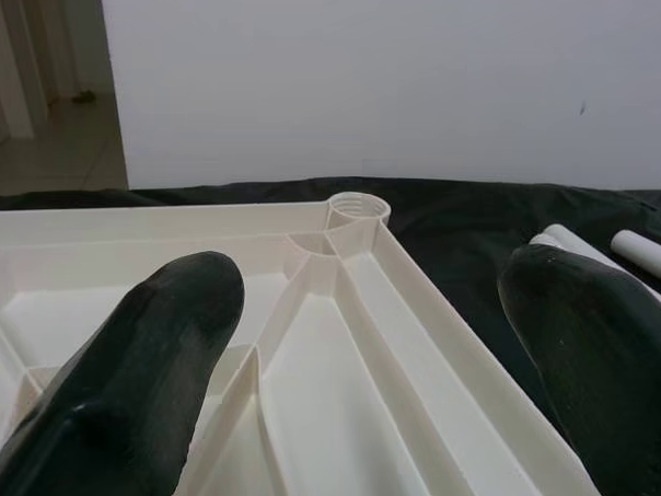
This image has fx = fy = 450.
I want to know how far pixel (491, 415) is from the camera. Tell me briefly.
I'd say 21.7 cm.
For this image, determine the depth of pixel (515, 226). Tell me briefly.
Around 45.5 cm.
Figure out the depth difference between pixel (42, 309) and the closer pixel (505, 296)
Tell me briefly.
About 16.4 cm.
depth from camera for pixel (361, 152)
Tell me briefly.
It's 49.7 cm away.
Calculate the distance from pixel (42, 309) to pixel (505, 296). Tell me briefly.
Best guess: 26.8 cm.
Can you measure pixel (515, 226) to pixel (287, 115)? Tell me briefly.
26.2 cm
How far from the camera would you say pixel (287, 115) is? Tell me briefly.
The depth is 45.6 cm.
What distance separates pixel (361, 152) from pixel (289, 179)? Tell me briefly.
Estimated: 8.6 cm.
